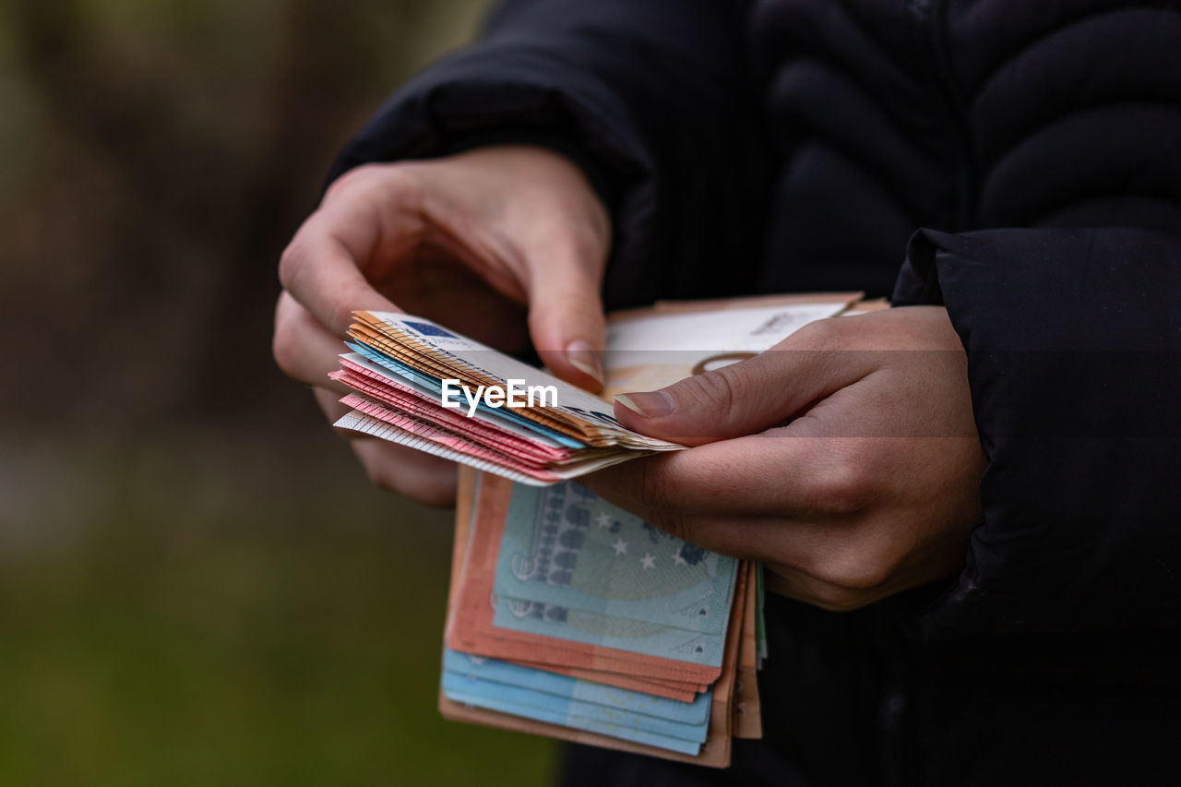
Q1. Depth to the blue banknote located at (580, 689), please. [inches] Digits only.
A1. 9.9

